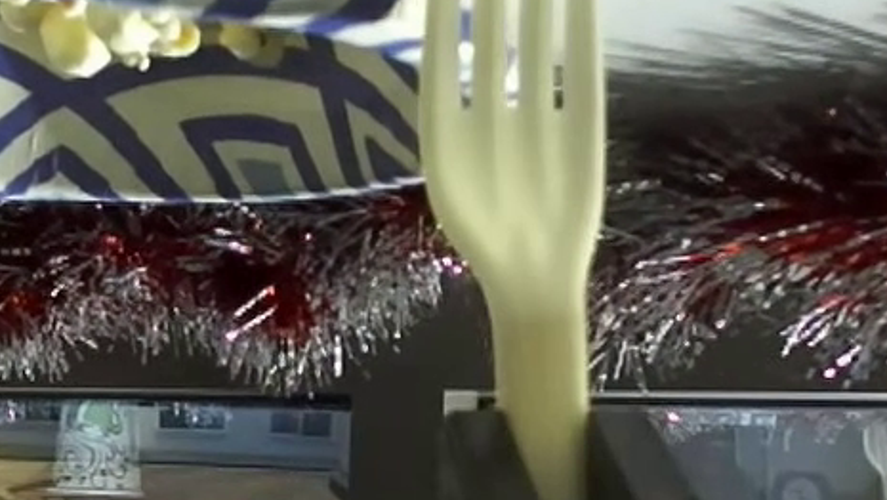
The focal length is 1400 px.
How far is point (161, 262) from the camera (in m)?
0.45
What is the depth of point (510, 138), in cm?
16.8
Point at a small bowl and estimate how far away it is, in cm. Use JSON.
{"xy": [8, 136], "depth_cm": 27.8}
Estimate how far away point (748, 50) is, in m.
0.32
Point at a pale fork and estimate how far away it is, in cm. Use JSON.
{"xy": [523, 180], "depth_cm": 16.7}
